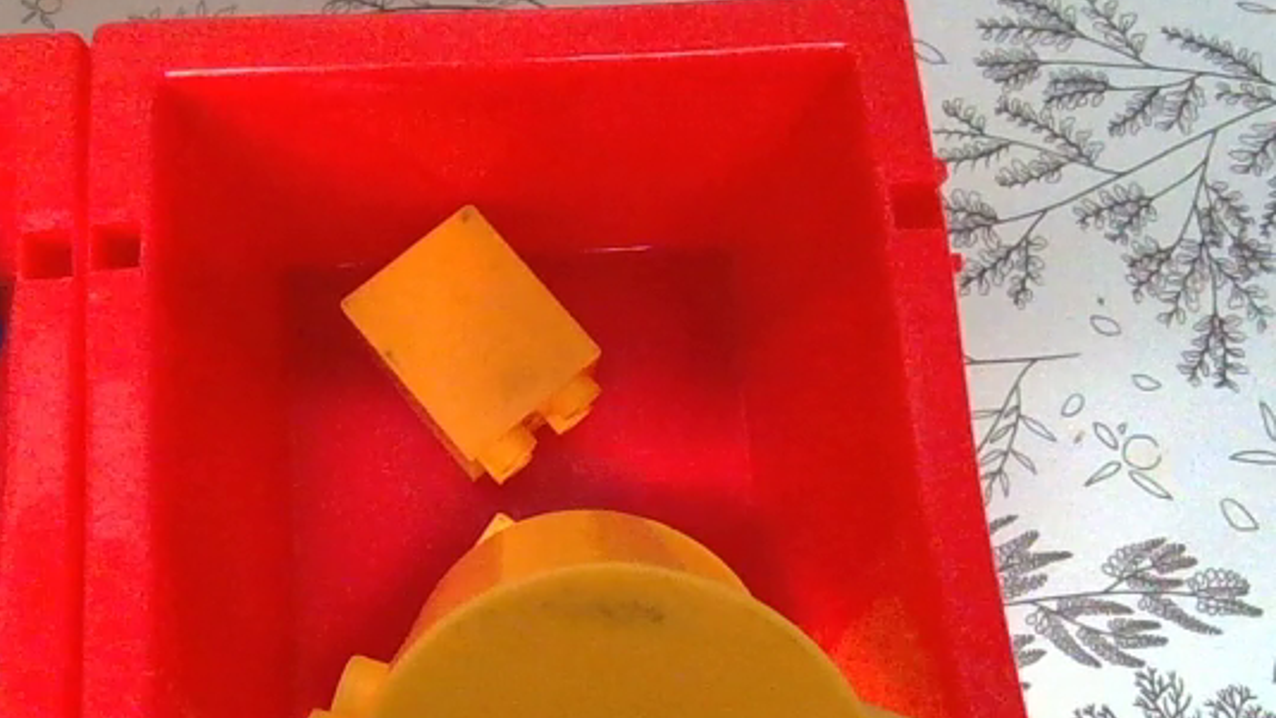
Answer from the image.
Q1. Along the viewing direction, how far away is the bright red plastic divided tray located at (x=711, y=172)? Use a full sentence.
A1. The camera is separated from the bright red plastic divided tray located at (x=711, y=172) by 17.1 centimetres.

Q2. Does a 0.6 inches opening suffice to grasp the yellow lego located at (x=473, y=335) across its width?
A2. no

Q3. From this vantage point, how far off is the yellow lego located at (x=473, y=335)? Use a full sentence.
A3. The distance from the camera to the yellow lego located at (x=473, y=335) is 17.0 centimetres.

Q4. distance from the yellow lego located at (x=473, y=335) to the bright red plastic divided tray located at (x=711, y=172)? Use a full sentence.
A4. The distance of the yellow lego located at (x=473, y=335) from the bright red plastic divided tray located at (x=711, y=172) is about 5.3 centimetres.

